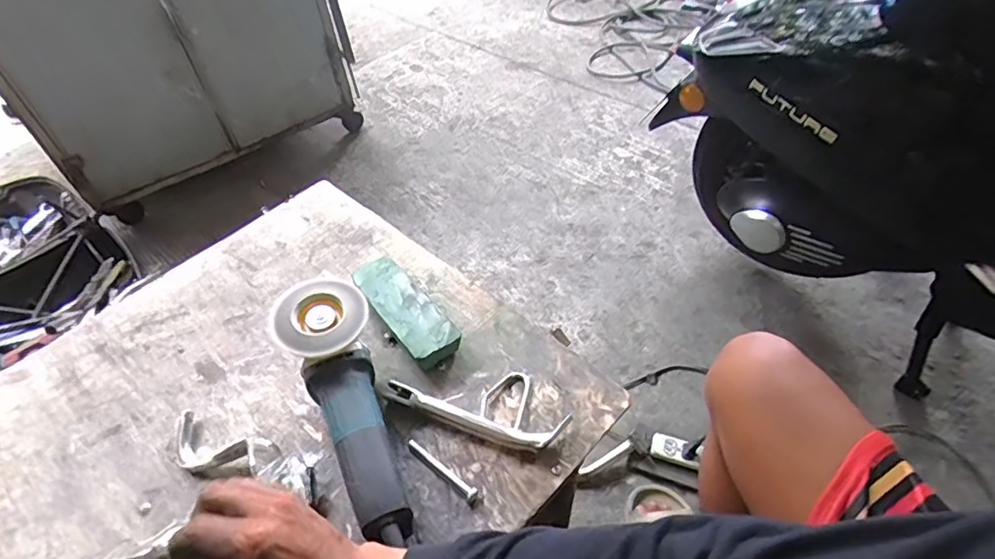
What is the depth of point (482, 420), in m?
0.600
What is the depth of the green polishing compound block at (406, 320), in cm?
69.2
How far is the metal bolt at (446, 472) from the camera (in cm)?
56.5
